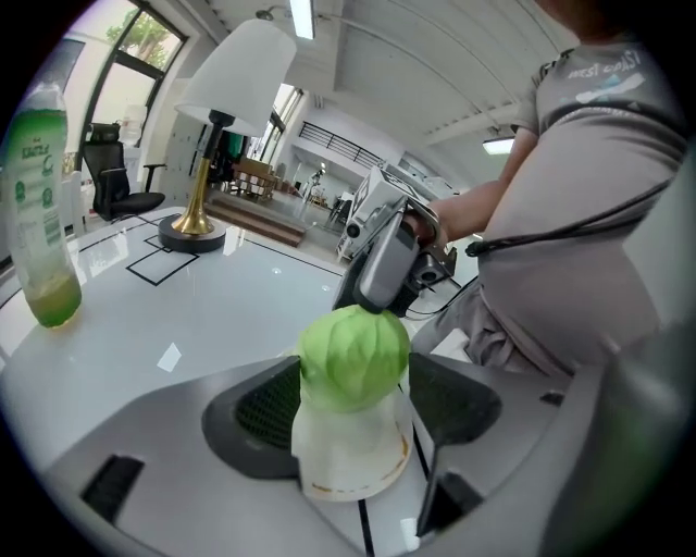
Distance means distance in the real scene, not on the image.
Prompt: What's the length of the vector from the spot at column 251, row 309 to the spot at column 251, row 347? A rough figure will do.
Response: 6 centimeters.

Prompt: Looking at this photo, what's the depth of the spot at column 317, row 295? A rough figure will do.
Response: 29 centimeters.

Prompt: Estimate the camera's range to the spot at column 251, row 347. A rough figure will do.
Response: 15 centimeters.

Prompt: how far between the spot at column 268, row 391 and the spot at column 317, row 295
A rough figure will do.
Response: 24 centimeters.

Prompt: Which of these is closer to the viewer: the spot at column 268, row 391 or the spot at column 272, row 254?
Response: The spot at column 268, row 391.

